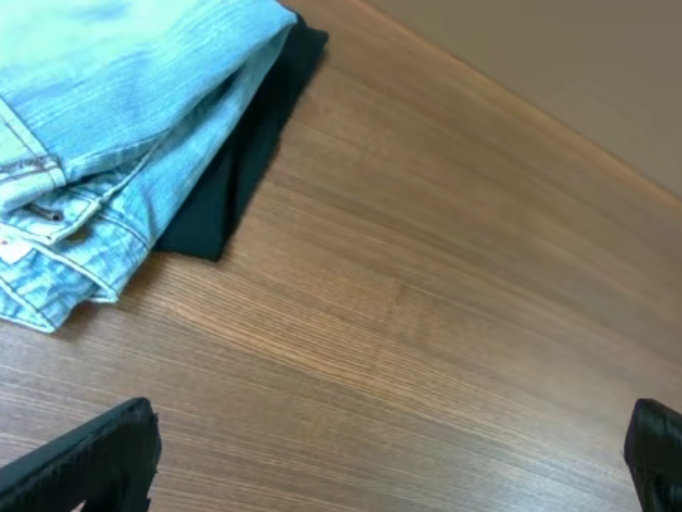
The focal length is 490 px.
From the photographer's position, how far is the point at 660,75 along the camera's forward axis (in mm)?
460

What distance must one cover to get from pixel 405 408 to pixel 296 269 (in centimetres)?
14.6

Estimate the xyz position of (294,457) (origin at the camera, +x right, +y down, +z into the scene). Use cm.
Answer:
(-3.3, 14.8, 36.3)

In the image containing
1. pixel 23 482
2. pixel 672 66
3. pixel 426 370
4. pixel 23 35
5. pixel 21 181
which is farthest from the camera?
pixel 672 66

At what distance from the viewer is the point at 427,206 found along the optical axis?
1.525 feet

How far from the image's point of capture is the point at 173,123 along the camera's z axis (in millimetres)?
336

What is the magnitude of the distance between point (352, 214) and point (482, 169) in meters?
0.163

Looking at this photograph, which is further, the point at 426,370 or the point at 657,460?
the point at 426,370

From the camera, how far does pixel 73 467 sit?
76 millimetres

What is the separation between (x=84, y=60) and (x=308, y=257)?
204 mm

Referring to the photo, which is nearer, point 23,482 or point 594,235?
point 23,482

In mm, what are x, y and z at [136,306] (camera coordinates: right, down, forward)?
(-143, 36, 361)

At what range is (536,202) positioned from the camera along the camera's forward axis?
512 mm

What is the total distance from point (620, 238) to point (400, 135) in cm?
29.6

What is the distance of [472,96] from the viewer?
52.6cm

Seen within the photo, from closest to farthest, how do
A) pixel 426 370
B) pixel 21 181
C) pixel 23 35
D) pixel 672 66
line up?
pixel 21 181 → pixel 23 35 → pixel 426 370 → pixel 672 66

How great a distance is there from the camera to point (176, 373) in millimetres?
356

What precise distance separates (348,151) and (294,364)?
20.0 centimetres

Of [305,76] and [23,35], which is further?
[305,76]

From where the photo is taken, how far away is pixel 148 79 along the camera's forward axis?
33.7 cm

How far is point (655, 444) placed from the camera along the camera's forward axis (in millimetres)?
79

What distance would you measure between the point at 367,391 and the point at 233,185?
7.72 inches

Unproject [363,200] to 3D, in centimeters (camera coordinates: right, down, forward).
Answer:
(2.2, -5.0, 44.4)
